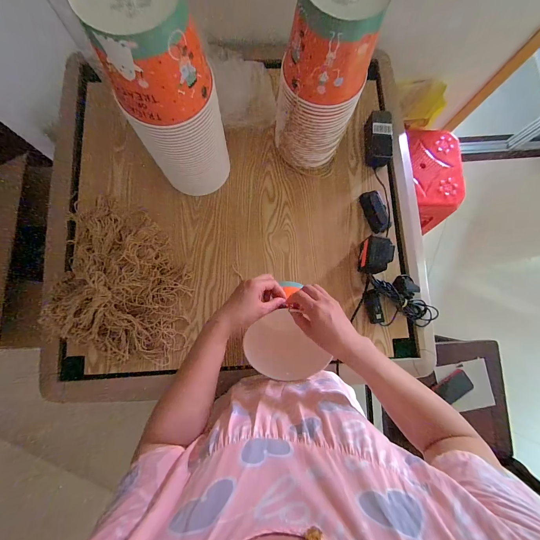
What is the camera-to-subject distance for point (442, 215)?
0.95m

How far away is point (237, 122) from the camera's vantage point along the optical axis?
679 millimetres

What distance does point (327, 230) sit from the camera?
2.193 feet

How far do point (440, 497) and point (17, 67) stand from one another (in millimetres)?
1299

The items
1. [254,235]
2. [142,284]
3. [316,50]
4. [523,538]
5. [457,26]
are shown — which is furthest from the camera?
[457,26]

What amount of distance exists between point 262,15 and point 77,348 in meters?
0.87

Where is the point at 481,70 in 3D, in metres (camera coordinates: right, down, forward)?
(0.838, -0.793, 1.033)

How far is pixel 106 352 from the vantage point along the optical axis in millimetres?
578

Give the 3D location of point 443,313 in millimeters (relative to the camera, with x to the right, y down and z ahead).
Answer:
(1292, 326, 1940)

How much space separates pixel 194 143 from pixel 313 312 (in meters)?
0.43

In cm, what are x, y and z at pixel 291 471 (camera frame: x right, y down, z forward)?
(2.2, 20.8, 26.9)

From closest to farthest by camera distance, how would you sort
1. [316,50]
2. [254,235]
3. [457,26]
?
[316,50]
[254,235]
[457,26]

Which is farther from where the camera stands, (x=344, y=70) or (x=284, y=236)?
(x=284, y=236)

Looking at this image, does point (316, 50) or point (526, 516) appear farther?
point (316, 50)

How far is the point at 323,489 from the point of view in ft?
0.81

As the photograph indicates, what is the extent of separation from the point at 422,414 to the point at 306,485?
0.704 ft

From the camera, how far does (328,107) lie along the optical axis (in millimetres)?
486

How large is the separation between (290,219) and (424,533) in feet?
1.88

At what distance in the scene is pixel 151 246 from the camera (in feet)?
2.00

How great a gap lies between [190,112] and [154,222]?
30.1cm

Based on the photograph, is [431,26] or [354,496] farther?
[431,26]

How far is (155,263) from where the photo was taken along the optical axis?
602 mm

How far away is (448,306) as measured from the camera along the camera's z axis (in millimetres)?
1886
